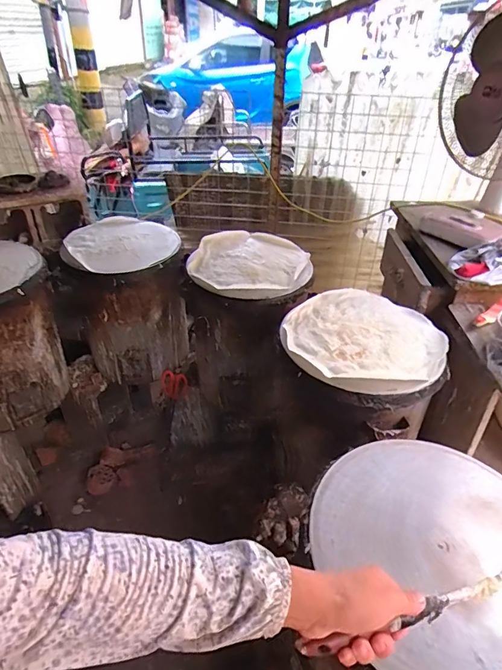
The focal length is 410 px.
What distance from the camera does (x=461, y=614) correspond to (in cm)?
51.9

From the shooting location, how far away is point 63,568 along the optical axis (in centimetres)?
31.9

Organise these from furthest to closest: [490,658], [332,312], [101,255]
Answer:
1. [101,255]
2. [332,312]
3. [490,658]

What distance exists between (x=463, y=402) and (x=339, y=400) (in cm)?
40.3

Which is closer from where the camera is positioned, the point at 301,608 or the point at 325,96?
the point at 301,608

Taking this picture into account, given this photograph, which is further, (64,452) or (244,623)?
(64,452)

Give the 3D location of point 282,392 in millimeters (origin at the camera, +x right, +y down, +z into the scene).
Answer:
(102, 184, 1325)

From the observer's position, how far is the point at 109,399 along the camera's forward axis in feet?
5.70

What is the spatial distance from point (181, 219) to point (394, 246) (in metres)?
1.06

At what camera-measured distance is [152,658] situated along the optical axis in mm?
1109

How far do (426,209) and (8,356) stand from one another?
1359 mm

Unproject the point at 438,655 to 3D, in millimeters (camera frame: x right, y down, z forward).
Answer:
(222, 378, 484)

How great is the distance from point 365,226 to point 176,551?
1818 mm

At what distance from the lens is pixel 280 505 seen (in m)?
1.02

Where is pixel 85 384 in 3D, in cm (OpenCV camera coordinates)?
(-59.6, 18.0, 148.1)

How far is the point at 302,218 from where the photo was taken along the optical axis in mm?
1945

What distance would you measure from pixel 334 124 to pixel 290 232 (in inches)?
19.09

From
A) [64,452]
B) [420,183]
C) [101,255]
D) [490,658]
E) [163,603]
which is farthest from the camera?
[420,183]

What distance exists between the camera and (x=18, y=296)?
1085mm

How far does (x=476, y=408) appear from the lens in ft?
3.22

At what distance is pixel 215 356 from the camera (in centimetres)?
129.9

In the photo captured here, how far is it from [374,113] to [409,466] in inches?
60.04

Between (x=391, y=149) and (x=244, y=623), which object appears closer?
(x=244, y=623)
